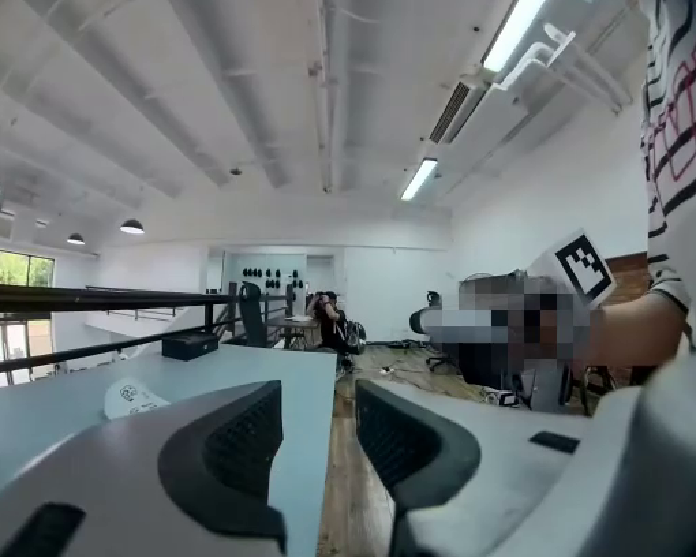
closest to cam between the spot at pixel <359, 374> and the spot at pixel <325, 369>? spot at pixel <325, 369>
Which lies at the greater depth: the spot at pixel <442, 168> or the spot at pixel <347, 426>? spot at pixel <442, 168>
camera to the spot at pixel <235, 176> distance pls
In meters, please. 4.06
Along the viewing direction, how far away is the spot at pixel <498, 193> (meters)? 3.21
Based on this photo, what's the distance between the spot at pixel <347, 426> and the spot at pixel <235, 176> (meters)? 5.10
